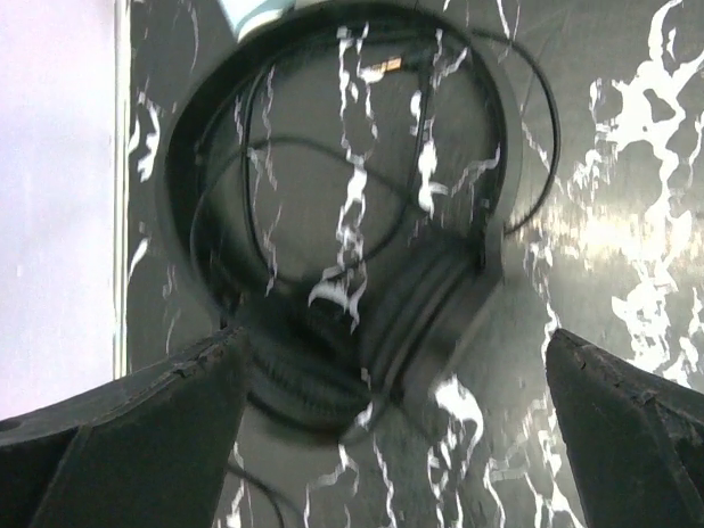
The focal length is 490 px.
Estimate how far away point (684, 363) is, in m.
0.222
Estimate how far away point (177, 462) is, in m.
0.100
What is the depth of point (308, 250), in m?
0.240
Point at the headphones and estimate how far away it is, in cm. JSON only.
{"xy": [322, 369], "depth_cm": 21.1}
